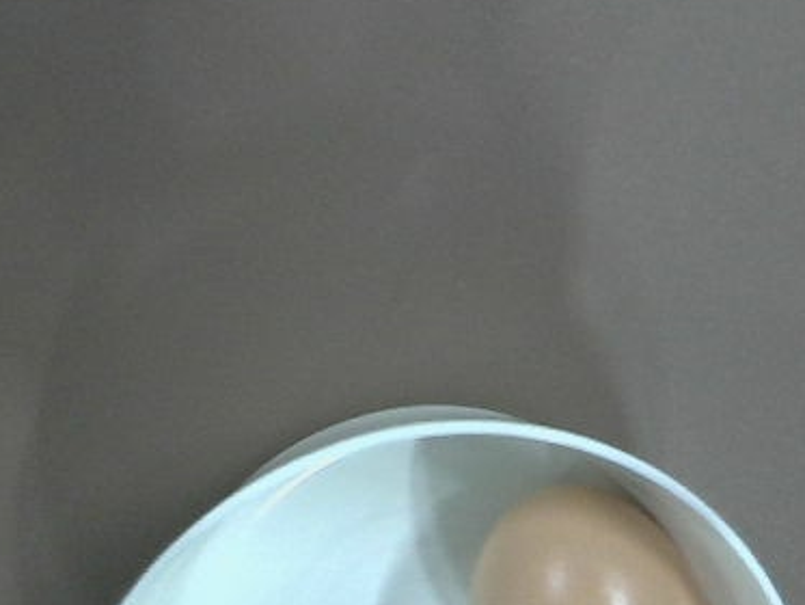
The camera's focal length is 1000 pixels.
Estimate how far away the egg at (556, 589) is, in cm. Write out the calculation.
True size ≈ 3.9 cm
Endpoints: (471, 589), (698, 589)
Size in the image = 698 - 471 = 227 px
Distance = focal length × true size / size in the image = 1000 × 3.9 / 227 = 17.2 cm
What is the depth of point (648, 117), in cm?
19.6
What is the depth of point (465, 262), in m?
0.193
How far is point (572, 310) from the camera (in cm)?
19.7
